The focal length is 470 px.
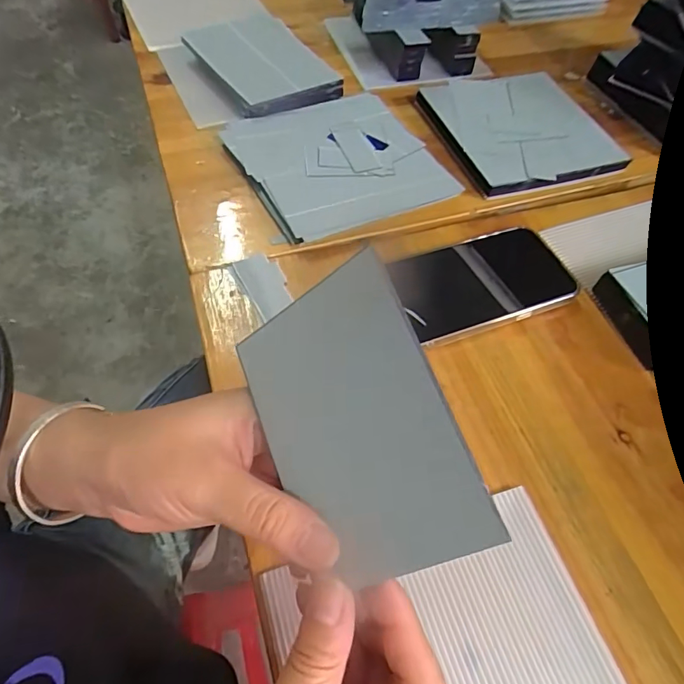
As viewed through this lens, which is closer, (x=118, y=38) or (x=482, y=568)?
(x=482, y=568)

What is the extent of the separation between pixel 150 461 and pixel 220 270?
0.673 feet

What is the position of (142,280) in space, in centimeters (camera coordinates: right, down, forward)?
(-57.1, -17.8, 134.7)

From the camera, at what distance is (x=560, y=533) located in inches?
10.68

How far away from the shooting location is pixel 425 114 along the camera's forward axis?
18.83 inches

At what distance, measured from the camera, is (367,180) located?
409 mm

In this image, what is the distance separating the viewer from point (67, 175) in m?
1.566

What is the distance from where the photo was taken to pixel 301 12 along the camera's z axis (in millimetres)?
597

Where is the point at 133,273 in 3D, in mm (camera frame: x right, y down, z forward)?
(-601, -197, 1357)

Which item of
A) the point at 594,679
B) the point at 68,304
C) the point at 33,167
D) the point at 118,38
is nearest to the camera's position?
the point at 594,679

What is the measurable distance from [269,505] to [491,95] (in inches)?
18.65

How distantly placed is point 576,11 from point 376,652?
0.764m

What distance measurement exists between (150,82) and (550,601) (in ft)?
1.874

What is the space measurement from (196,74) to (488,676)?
0.569 m

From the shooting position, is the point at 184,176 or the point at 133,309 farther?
the point at 133,309

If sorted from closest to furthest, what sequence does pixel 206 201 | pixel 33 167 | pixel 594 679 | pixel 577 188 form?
pixel 594 679
pixel 206 201
pixel 577 188
pixel 33 167

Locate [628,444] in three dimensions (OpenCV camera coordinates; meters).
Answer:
(0.185, 0.066, 0.304)

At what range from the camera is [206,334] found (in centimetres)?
32.8

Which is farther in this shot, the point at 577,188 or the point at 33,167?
the point at 33,167

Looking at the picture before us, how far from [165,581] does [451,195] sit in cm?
49.3

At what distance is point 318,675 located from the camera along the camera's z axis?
15.4cm

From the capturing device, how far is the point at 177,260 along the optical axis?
1.343 meters

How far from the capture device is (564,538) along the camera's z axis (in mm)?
270
